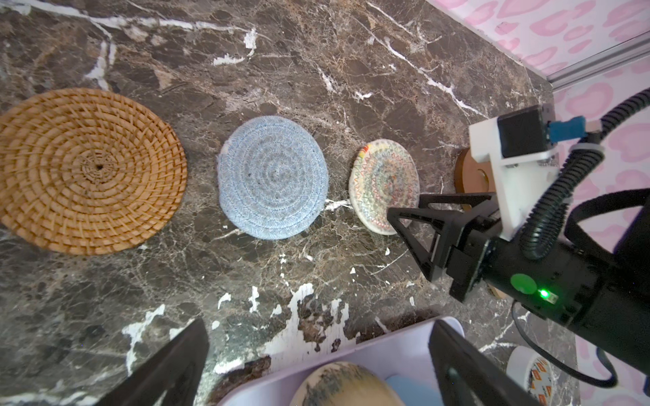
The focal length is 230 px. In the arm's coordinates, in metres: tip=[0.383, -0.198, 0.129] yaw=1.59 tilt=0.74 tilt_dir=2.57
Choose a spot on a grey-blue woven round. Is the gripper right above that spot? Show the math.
Grey-blue woven round: at (272, 168)
Where the gripper would land: (252, 282)
Error right in the picture: about 0.013 m
Error up in the picture: about 0.094 m
Picture right, in the arm's axes = (cos(yaw), sin(yaw)) = (cos(1.59), sin(1.59)) = (-0.019, 1.000)
Picture up, in the arm's axes = (-sin(yaw), cos(yaw)) = (-1.000, -0.019)
Move = error right * picture right + error up * picture up = 0.013 * (-0.019, 1.000) + 0.094 * (-1.000, -0.019) = (-0.094, 0.011) m
Goal = tip + move = (0.383, -0.198) + (-0.094, 0.011) = (0.289, -0.187) m
Length of the move = sqrt((-0.094)^2 + 0.011^2) = 0.095 m
Lined up (within 0.02 m)? 0.095 >= 0.02, so no
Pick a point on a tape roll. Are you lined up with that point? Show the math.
Tape roll: at (529, 368)
Where the gripper would land: (252, 282)
Error right in the picture: about 0.408 m
Error up in the picture: about -0.152 m
Picture right, in the arm's axes = (cos(yaw), sin(yaw)) = (cos(1.59), sin(1.59)) = (-0.019, 1.000)
Picture up, in the arm's axes = (-sin(yaw), cos(yaw)) = (-1.000, -0.019)
Move = error right * picture right + error up * picture up = 0.408 * (-0.019, 1.000) + (-0.152) * (-1.000, -0.019) = (0.144, 0.411) m
Goal = tip + move = (0.383, -0.198) + (0.144, 0.411) = (0.527, 0.213) m
Length of the move = sqrt(0.144^2 + 0.411^2) = 0.435 m
Lined up (within 0.02 m)? 0.435 >= 0.02, so no
